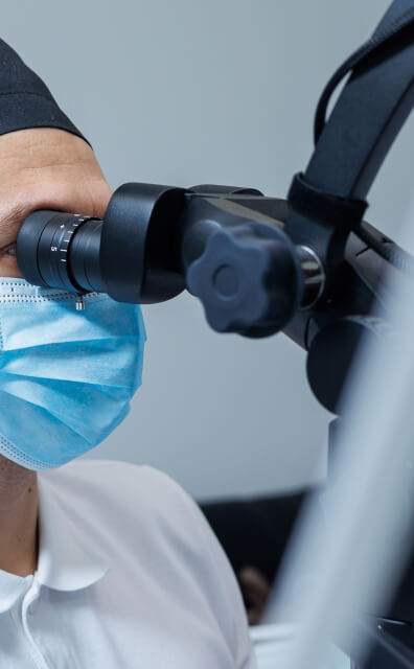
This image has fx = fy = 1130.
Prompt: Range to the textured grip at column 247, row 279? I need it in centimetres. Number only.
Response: 47

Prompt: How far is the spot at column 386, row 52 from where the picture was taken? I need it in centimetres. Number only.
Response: 51

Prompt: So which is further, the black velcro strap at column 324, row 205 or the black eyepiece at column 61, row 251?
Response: black eyepiece

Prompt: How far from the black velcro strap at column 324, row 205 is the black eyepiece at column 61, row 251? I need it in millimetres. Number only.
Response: 233

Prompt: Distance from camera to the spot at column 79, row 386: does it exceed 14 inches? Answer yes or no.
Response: Yes.

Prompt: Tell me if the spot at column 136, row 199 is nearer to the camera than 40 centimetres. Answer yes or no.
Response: No.

